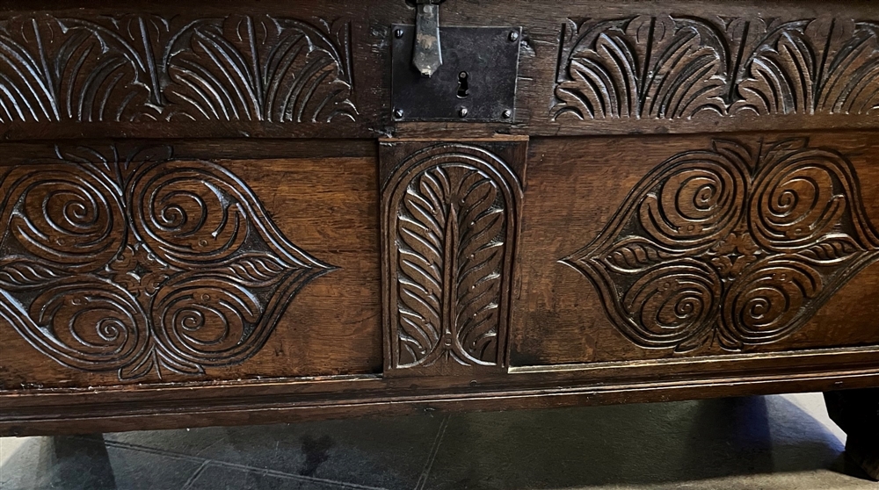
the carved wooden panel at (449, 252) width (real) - 16.4cm.
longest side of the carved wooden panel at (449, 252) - 28.4cm.
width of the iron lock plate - 14.3cm.
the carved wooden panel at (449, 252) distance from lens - 87.9cm.
